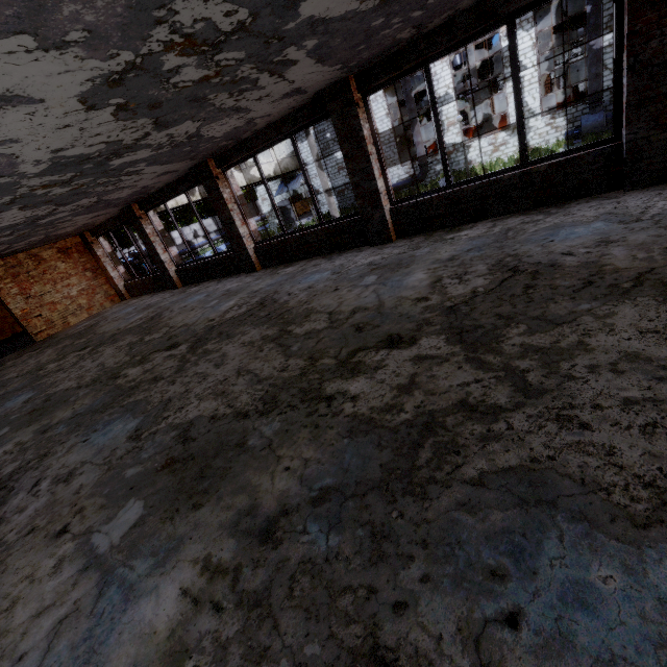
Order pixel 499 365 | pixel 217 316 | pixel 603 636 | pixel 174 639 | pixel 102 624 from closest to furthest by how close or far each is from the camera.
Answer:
pixel 603 636 < pixel 174 639 < pixel 102 624 < pixel 499 365 < pixel 217 316

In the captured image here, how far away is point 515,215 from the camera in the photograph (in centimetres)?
606

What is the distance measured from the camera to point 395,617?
1427 millimetres

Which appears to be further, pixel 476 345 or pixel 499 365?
pixel 476 345

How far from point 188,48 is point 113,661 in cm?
463

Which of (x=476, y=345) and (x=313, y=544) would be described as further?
(x=476, y=345)

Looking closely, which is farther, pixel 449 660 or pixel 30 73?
pixel 30 73

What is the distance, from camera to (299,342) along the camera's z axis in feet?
14.3

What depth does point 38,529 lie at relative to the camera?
2.78 meters

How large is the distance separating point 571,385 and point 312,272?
599 cm

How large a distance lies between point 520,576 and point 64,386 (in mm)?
7680

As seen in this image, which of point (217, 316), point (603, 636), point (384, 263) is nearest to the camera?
point (603, 636)

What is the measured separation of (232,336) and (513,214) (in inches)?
217

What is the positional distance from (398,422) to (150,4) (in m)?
3.54

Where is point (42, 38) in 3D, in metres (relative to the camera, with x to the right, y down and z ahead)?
(-2.04, -2.07, 2.34)

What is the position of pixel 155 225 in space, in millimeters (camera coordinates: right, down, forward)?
(-6423, -3899, 12055)

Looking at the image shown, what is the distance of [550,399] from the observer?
2.16 m

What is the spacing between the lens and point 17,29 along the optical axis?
218cm

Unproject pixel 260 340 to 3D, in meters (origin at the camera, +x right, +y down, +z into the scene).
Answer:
(-1.08, 0.10, 4.91)

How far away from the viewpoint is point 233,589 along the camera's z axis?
177cm

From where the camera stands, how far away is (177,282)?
41.8 ft

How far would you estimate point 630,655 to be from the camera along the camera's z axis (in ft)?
3.67

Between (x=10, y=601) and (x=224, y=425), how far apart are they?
5.66 ft
